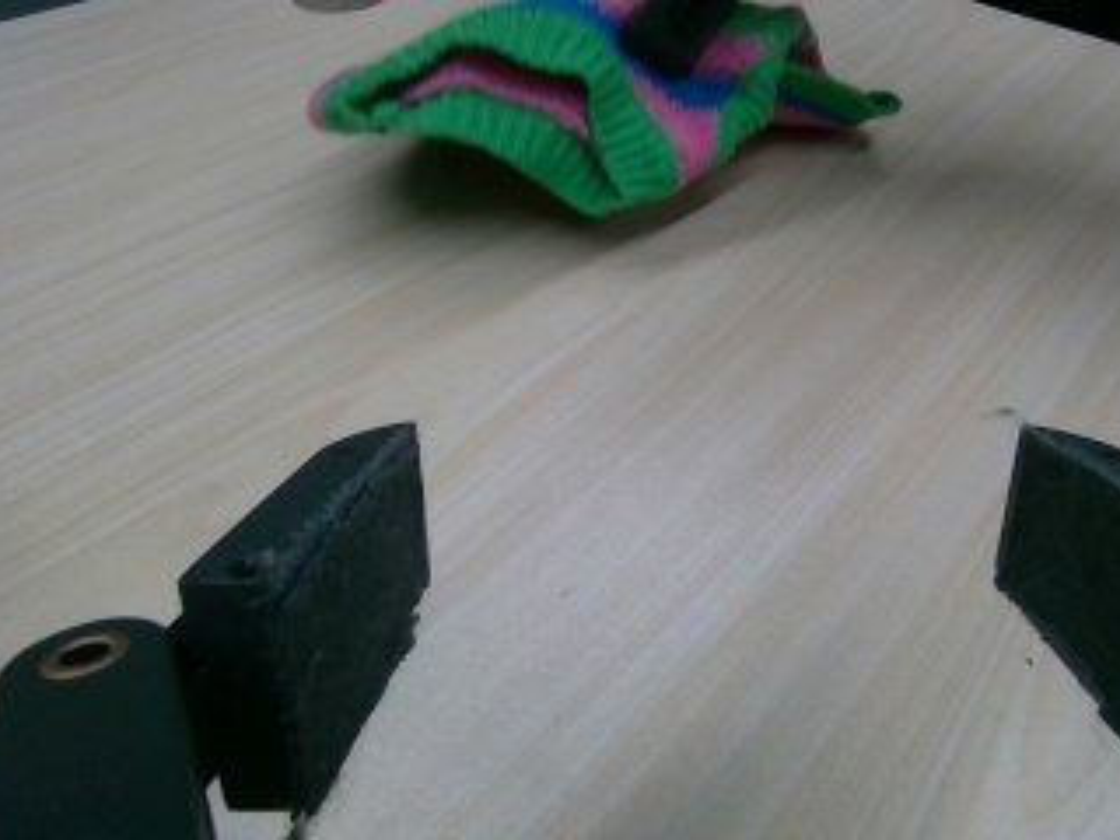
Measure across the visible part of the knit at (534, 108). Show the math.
Actual size ≈ 22.7 cm
Edges: (309, 108), (897, 108)
Size in the image = 897 − 309 = 588 px
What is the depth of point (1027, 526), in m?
0.09
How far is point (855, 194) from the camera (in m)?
0.30
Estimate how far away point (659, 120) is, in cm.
25.2
